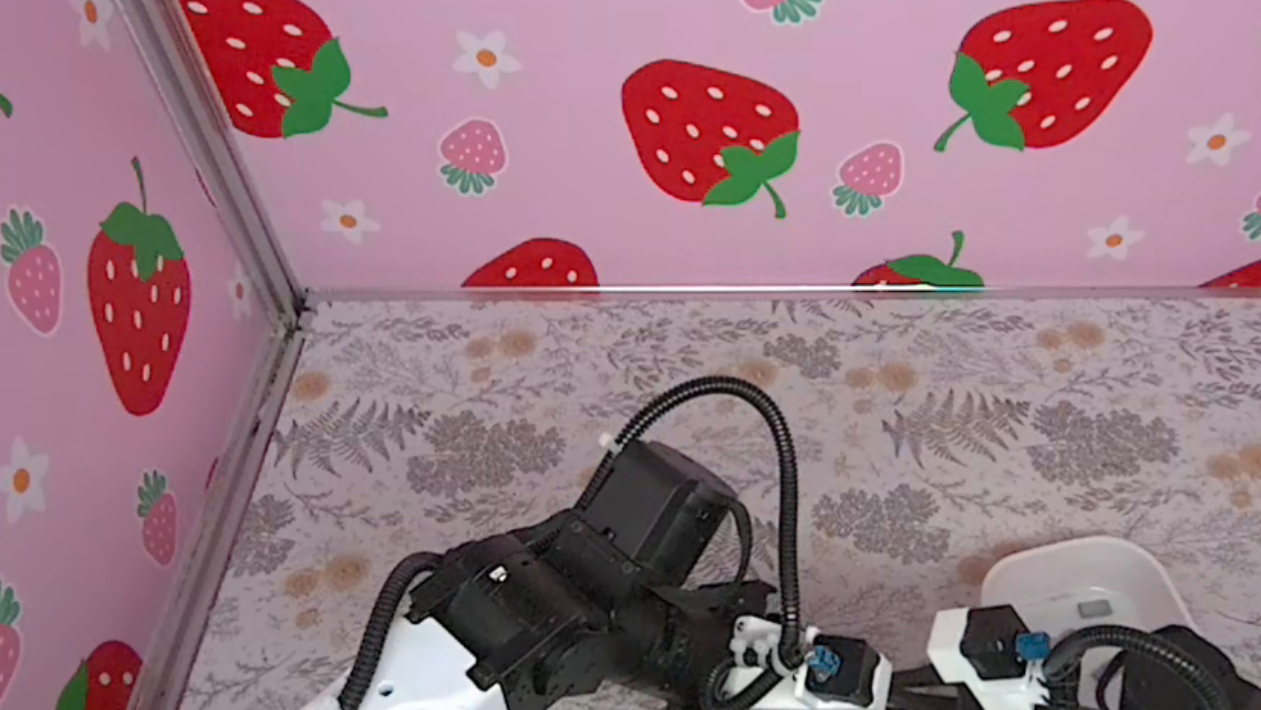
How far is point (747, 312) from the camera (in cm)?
122.8
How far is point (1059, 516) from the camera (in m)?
1.06
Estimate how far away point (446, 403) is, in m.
1.15
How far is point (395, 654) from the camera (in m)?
0.49
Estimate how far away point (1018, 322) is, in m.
1.22
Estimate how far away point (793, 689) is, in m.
0.58
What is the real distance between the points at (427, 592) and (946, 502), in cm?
64.4
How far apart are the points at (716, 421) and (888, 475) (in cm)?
18.2
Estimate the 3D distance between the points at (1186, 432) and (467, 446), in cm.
72.2
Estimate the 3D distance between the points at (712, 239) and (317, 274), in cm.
44.4
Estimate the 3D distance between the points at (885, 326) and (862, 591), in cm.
33.0
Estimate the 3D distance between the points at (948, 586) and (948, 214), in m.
0.42
